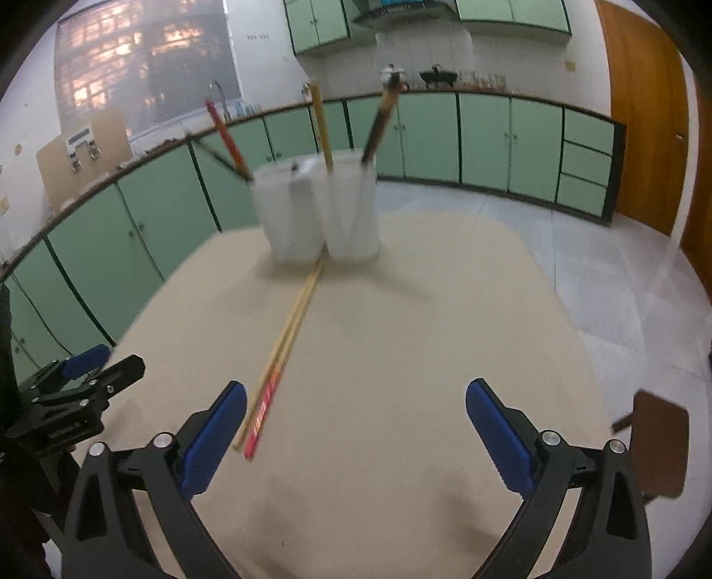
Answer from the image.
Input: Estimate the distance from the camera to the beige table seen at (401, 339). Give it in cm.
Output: 23.5
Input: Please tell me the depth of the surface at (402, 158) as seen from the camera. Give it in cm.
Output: 193.2
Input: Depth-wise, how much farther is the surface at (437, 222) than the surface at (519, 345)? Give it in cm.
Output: 17.9
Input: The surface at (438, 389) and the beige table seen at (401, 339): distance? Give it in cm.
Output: 5.8
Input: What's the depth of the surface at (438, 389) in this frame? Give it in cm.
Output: 19.3
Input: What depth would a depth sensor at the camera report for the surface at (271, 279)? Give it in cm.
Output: 33.6
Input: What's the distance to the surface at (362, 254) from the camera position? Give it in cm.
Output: 32.8
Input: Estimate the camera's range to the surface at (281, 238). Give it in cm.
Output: 32.1
